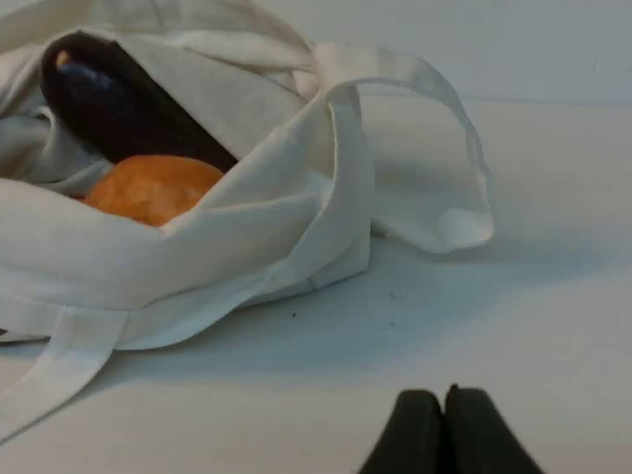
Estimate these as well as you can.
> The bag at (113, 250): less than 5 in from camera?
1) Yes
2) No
2)
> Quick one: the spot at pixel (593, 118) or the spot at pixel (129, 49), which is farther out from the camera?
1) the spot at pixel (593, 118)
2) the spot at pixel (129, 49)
1)
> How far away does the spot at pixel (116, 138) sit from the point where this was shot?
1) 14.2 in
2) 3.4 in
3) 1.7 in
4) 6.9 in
1)
